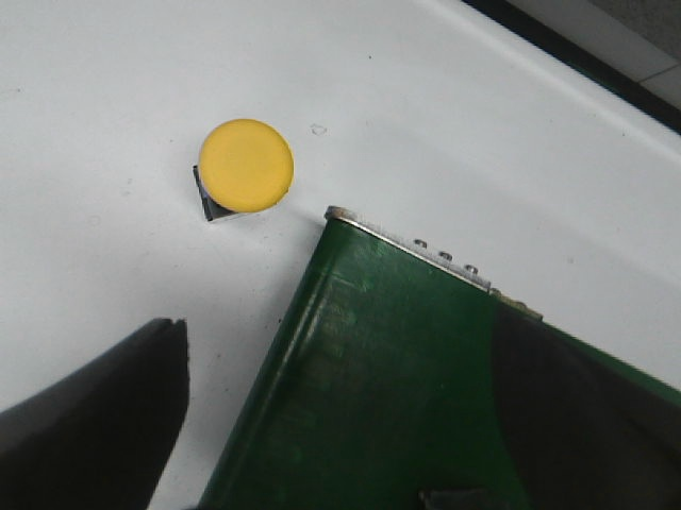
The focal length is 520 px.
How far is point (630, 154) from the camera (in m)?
0.356
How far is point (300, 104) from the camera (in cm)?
29.7
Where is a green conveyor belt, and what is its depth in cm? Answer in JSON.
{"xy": [372, 372], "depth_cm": 22.6}
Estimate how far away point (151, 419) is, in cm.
9.2
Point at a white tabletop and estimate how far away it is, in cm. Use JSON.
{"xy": [118, 73], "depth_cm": 27.3}
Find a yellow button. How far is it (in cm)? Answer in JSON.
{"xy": [246, 164], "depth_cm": 21.3}
